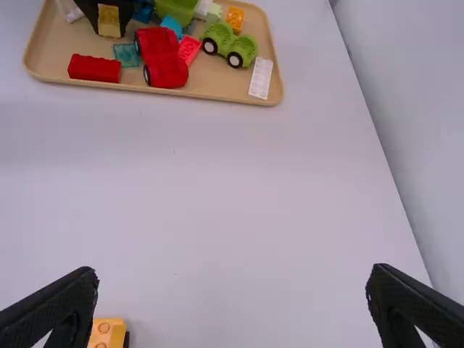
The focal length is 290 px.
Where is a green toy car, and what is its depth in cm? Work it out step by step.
Location: (220, 40)
Opposite edges: (205, 31), (254, 58)
Size in the image = sqrt((254 - 205)^2 + (58 - 31)^2) = 56 px
Physical size: about 9.1 cm
Depth = focal length * physical size / size in the image = 290 * 9.1 / 56 = 47.1 cm
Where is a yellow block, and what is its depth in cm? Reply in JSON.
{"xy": [109, 330], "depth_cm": 24.9}
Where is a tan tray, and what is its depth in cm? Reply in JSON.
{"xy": [55, 39], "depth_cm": 41.9}
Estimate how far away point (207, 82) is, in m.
0.45
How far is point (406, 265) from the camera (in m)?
0.39
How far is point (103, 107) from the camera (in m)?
0.39
